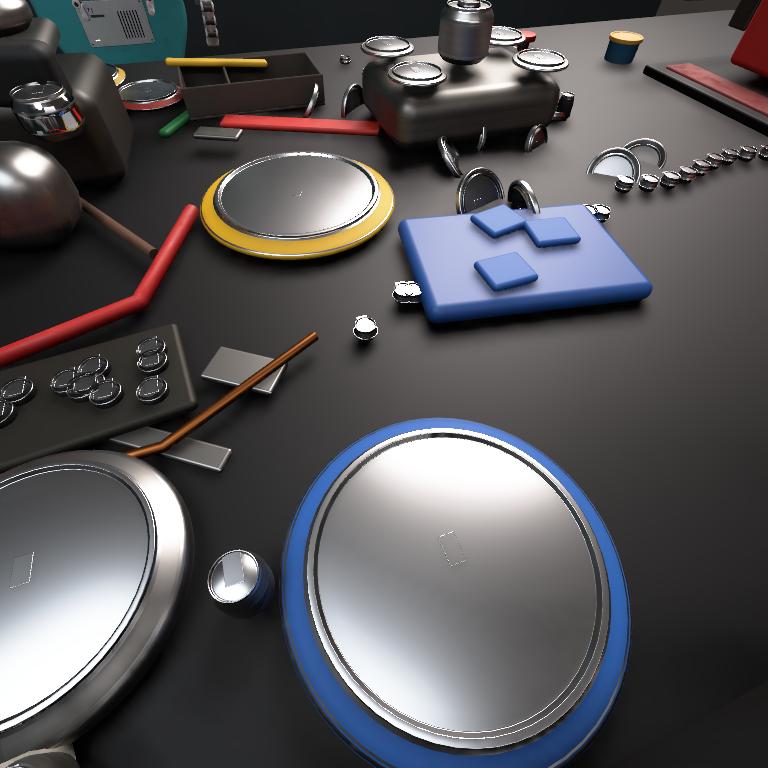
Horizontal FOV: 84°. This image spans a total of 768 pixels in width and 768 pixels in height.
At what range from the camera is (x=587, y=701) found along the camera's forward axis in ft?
0.935

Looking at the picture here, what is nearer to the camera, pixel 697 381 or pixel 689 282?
pixel 697 381

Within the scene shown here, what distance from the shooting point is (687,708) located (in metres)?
0.322

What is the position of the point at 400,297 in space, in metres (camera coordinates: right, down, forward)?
(0.022, -0.115, 0.569)

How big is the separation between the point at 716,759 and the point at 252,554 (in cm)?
30.6

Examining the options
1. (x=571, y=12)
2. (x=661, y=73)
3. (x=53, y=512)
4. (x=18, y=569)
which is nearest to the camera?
(x=18, y=569)

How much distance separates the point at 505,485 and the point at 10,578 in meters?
0.402

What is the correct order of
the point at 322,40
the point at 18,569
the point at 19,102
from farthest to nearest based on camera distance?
the point at 322,40 > the point at 19,102 > the point at 18,569

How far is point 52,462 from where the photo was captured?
0.386m

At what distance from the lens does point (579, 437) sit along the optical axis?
0.463 meters

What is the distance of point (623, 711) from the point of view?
12.60 inches

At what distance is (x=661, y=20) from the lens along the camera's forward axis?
58.26 inches

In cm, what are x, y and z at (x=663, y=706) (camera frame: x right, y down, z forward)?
(21.1, 24.4, 32.2)

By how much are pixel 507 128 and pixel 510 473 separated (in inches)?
30.87

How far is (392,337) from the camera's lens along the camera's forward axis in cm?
54.9

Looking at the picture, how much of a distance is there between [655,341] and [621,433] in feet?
0.543

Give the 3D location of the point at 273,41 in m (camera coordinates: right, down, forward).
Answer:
(-0.591, -1.830, 2.279)

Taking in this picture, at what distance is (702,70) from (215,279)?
133.7 cm

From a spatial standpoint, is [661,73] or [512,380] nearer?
[512,380]

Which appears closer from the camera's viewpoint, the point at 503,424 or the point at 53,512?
the point at 53,512

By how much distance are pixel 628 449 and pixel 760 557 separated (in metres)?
0.138

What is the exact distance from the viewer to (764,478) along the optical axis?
1.435 feet

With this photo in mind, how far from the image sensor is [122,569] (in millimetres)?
335
